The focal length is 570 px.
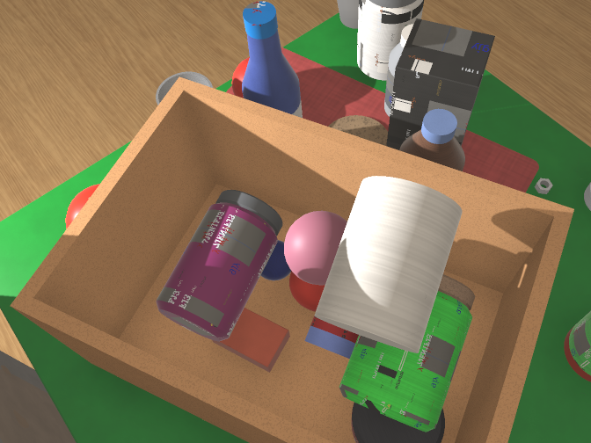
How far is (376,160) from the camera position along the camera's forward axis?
509 mm

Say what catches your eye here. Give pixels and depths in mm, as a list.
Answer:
- nut (546,184): 669 mm
- jar (221,265): 511 mm
- block (256,339): 580 mm

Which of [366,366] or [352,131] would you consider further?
[352,131]

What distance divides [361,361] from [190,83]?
307 millimetres

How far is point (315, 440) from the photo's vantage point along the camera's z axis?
39.3 centimetres

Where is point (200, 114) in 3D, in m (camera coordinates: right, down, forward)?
(-0.096, -0.108, 0.581)

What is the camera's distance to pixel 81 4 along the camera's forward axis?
6.967 feet

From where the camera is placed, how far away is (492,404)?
1.368 feet

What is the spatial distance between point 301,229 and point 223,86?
36.1 centimetres

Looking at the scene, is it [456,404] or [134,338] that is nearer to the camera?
[456,404]

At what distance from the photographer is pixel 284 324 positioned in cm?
60.9

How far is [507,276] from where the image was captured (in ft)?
1.888

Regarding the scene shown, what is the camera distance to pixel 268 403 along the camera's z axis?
0.571m

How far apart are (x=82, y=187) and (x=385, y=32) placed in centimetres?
41.8

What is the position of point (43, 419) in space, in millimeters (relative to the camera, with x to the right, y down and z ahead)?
(-376, 296, 865)

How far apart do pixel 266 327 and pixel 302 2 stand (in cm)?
171.9

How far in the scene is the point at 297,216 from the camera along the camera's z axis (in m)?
0.672

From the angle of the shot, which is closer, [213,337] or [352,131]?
[213,337]
